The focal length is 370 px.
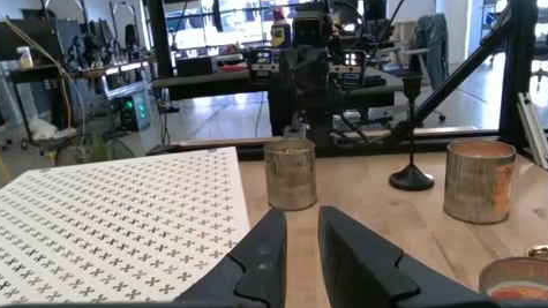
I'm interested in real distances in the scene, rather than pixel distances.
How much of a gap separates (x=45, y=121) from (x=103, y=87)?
0.716m

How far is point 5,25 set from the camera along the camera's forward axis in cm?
354.8

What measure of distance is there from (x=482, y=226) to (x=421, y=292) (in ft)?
1.563

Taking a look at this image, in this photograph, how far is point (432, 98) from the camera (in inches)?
28.63

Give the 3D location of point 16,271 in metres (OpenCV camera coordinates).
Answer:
(-0.144, 0.066, 0.204)

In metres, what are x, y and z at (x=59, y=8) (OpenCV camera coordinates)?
(-2.661, -1.802, 4.517)

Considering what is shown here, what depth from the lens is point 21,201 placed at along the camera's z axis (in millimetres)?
299

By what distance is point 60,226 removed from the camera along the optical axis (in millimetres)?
252

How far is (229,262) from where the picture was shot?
0.235 feet

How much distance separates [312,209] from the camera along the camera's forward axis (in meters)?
0.552

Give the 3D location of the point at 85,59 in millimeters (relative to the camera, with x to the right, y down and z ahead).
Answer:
(-2093, -1052, 4075)

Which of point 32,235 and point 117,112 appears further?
point 117,112

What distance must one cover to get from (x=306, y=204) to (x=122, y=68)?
14.497 ft

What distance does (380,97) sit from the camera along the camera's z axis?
3.769 feet

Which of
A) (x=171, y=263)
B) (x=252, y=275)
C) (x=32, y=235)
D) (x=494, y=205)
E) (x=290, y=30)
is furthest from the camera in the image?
(x=290, y=30)

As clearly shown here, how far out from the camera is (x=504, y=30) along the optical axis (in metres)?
0.682

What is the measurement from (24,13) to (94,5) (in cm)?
80.4

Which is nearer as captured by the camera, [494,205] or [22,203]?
[22,203]

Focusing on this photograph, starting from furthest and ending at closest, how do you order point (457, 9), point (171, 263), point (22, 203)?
point (457, 9) > point (22, 203) > point (171, 263)

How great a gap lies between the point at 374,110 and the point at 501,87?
18.10 inches

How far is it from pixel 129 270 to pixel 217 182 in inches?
4.68

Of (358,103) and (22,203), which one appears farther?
(358,103)

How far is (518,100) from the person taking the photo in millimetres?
709
